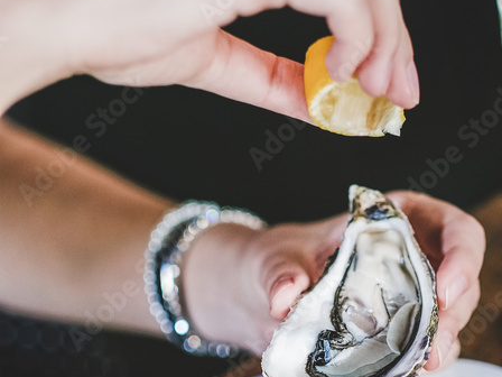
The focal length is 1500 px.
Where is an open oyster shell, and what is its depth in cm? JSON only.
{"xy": [359, 315], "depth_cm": 53.2}
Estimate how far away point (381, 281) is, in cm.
53.1
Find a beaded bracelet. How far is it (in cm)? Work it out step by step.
Pixel: (170, 270)
Edges: (175, 343), (193, 202)
Apparent span = √((193 - 175)² + (343 - 202)²) = 142 px
Actual span ≈ 6.0 cm
Distance from the camera = focal length · actual span / apparent span = 1500 · 6.0 / 142 = 63.4 cm
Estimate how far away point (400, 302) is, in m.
0.530
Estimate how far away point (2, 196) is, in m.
0.665
